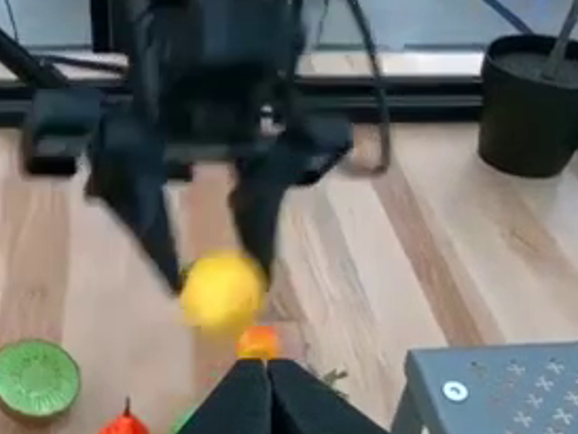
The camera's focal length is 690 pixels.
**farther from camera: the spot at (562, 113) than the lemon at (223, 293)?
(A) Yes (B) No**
A

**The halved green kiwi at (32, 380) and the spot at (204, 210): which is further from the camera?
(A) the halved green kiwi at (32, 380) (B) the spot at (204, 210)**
B

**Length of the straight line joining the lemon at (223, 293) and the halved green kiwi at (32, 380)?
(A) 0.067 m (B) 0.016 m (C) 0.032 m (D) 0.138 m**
D

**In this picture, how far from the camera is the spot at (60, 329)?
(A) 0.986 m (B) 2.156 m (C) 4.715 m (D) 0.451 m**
D

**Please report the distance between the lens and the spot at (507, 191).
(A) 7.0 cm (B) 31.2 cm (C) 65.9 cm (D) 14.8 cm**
C

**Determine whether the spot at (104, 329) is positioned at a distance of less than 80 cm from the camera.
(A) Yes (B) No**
A

